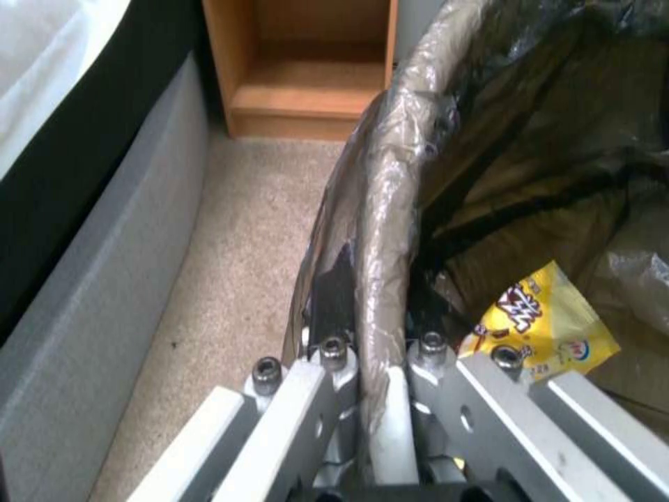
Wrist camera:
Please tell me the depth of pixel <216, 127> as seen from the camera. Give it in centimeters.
roughly 89.9cm

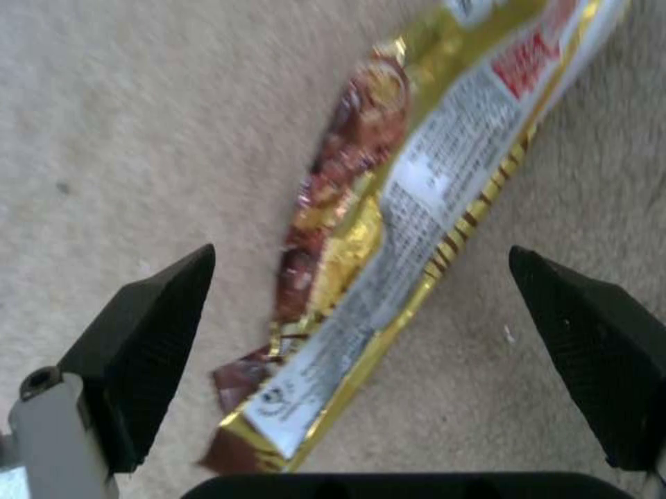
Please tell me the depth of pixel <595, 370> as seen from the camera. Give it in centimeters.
roughly 8.3cm

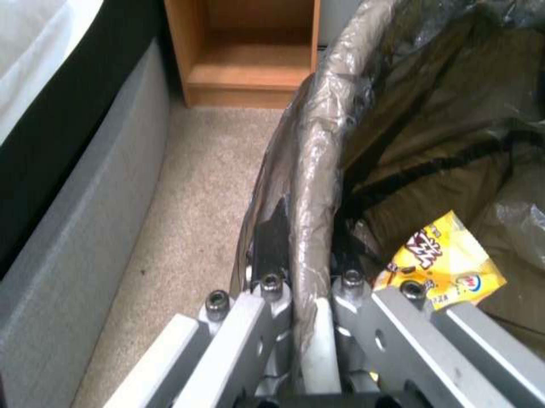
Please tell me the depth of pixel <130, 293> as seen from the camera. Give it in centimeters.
roughly 57.4cm

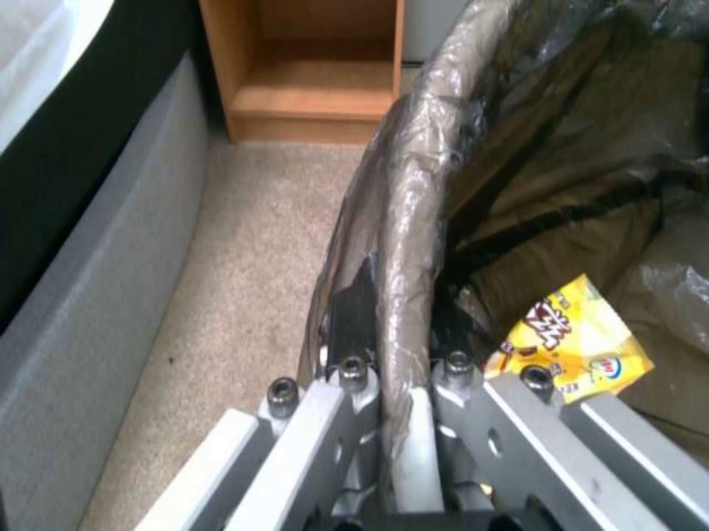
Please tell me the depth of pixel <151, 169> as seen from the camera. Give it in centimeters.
roughly 58.0cm

